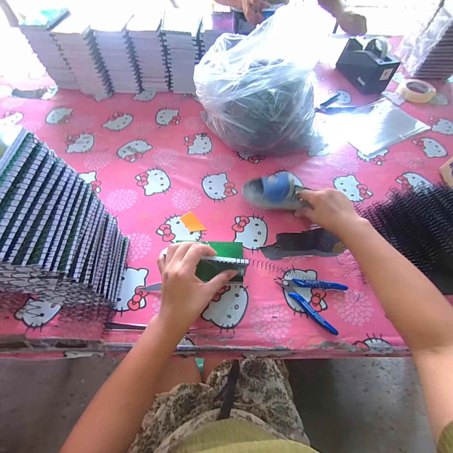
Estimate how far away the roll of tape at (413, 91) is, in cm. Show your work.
Edges: (398, 85), (433, 97)
Physical span across the line of sight ≈ 12.3 cm
Span in pixels = √((433 − 398)² + (97 − 85)²) = 37 px
Focal length ≈ 220 px
Distance = focal length × physical span / span in pixels = 220 × 12.3 / 37 = 73.1 cm
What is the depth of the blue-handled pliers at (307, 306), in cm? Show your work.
Edges: (275, 279), (338, 334)
Physical span across the line of sight ≈ 14.8 cm
Span in pixels = √((338 − 275)² + (334 − 279)²) = 84 px
Distance = focal length × physical span / span in pixels = 220 × 14.8 / 84 = 38.8 cm
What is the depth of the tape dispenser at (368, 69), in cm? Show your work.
Edges: (383, 37), (354, 86)
Physical span across the line of sight ≈ 18.9 cm
Span in pixels = √((383 − 354)² + (86 − 37)²) = 57 px
Distance = focal length × physical span / span in pixels = 220 × 18.9 / 57 = 72.9 cm
